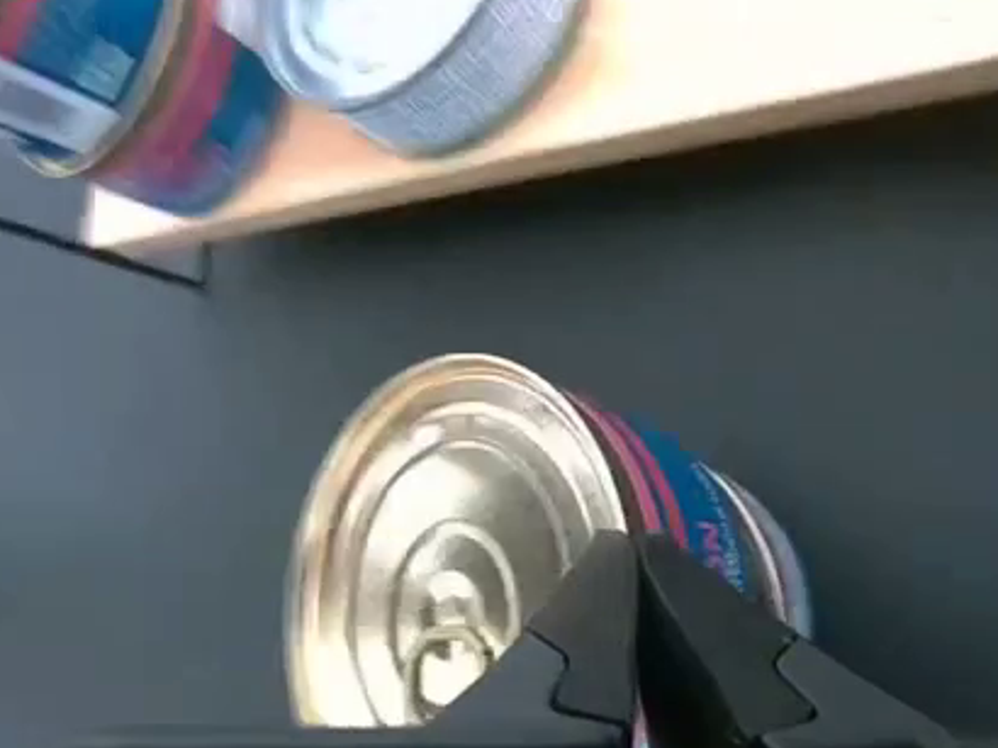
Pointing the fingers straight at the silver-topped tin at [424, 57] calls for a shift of 43 mm left and 71 mm up.
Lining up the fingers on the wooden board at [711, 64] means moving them 22 mm right and 70 mm up.
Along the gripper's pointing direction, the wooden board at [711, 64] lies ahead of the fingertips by 99 mm.
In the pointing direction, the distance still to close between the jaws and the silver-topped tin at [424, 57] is 101 mm.
